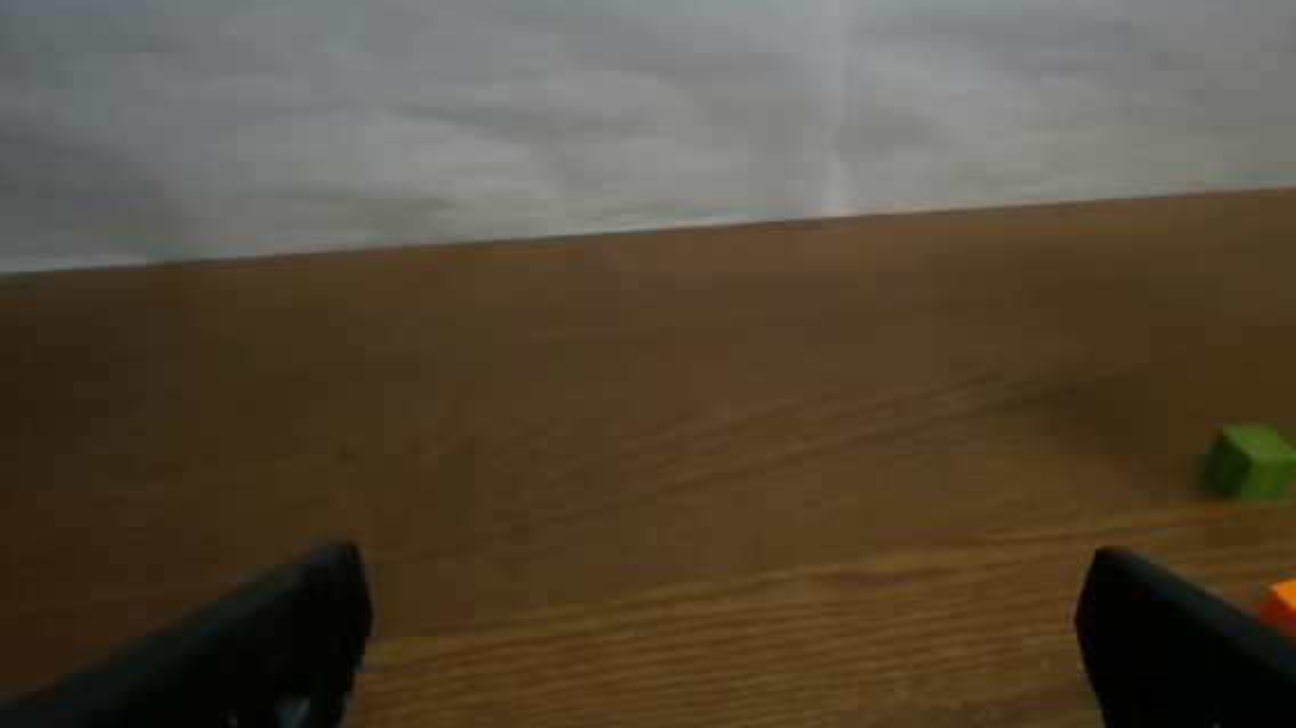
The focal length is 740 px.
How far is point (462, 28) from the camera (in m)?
0.544
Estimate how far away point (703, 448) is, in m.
0.395
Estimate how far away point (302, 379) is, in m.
0.445
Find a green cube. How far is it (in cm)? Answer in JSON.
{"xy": [1256, 462], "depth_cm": 35.4}
